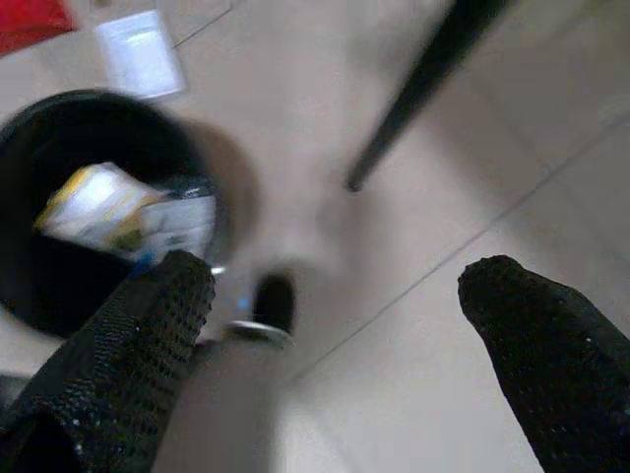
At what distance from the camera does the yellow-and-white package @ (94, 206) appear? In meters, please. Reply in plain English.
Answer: Its depth is about 0.489m.
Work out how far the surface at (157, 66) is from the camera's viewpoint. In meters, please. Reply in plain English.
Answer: Somewhere near 0.618m.
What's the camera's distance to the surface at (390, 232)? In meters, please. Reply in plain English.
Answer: Its depth is about 0.615m.
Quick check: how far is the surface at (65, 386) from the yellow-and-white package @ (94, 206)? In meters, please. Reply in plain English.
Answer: approx 0.495m
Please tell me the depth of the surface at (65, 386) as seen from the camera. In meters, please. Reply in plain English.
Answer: That's 0.057m.
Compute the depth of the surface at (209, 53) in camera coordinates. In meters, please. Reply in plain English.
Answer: 0.626m, roughly.
